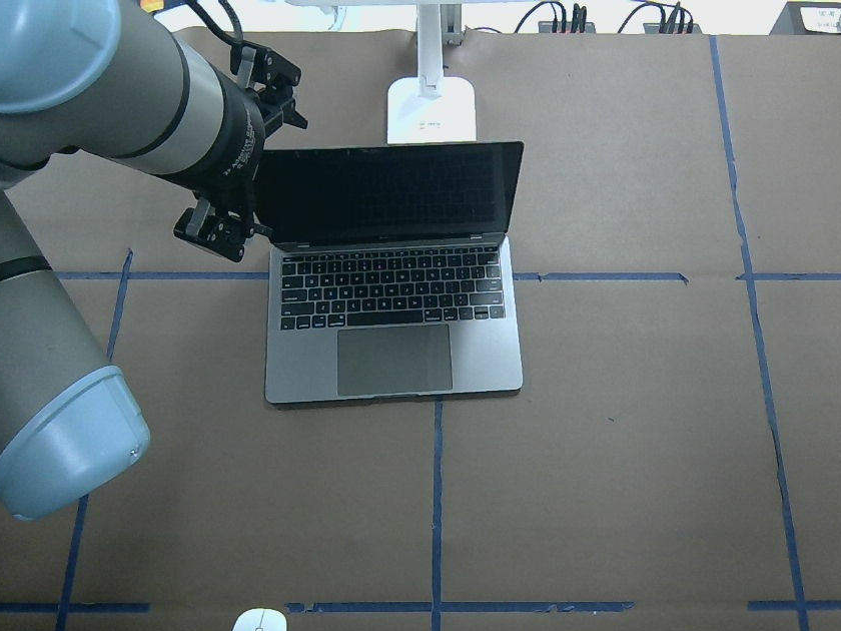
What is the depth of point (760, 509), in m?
0.796
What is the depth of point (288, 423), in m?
0.828
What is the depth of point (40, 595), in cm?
75.6
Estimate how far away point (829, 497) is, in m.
0.800
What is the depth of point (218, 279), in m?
0.896
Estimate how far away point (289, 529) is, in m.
0.787
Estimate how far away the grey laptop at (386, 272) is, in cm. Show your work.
Edge pixels: (267, 275), (506, 268)
Real size ≈ 30.3 cm
Apparent size = √((506 − 267)² + (275 − 268)²) = 239 px
Focal length ≈ 700 px
Distance = focal length × real size ÷ apparent size = 700 × 30.3 ÷ 239 = 88.7 cm
